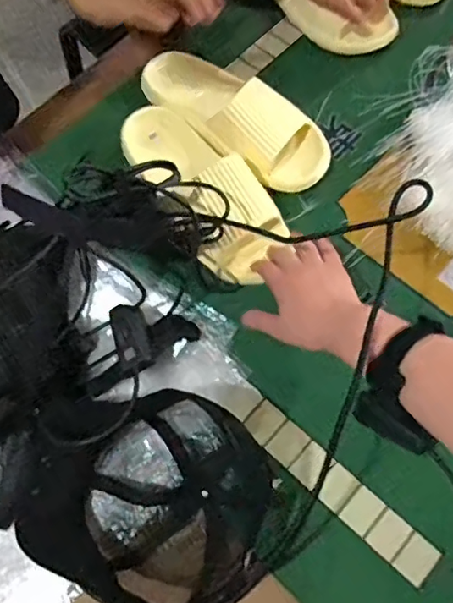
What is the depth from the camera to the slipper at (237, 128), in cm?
68.3
